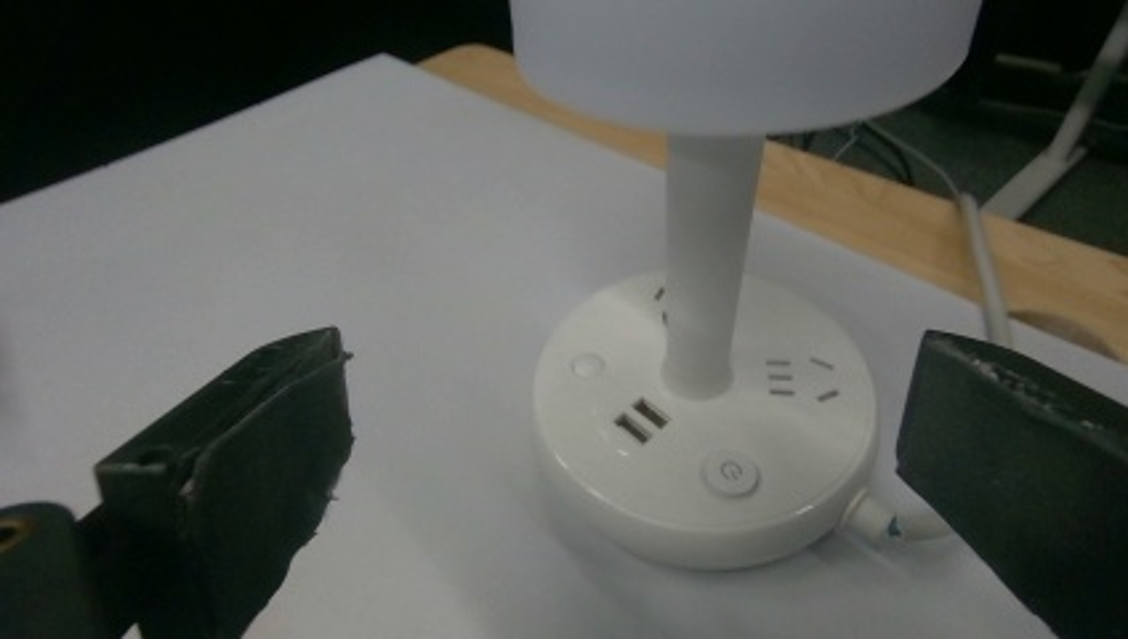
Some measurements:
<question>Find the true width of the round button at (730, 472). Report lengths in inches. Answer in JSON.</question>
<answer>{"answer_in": 0.6}</answer>
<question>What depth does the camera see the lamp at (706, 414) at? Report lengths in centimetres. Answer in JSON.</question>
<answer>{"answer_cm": 18.9}</answer>
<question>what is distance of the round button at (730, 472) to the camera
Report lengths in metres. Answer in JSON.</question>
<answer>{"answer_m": 0.172}</answer>
